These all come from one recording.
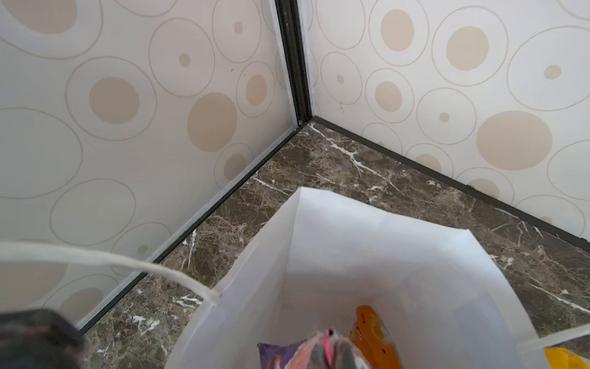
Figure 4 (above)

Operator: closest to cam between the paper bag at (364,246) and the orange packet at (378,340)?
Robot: paper bag
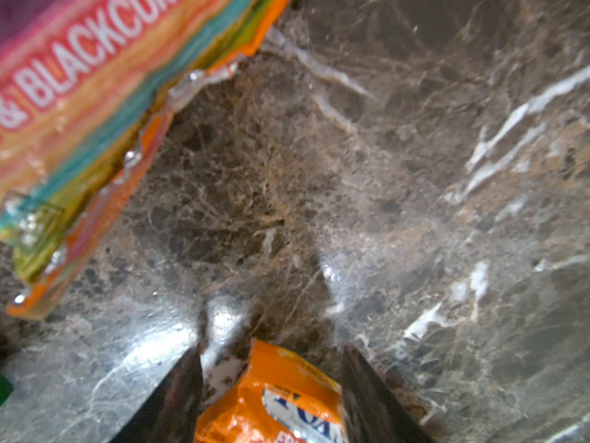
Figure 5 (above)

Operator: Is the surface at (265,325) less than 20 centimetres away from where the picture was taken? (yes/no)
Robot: Yes.
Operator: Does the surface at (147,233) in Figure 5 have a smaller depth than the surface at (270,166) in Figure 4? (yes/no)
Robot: Yes.
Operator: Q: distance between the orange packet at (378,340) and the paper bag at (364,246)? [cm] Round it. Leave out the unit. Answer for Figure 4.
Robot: 14
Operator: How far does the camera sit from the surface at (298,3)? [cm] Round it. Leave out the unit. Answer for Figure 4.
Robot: 53
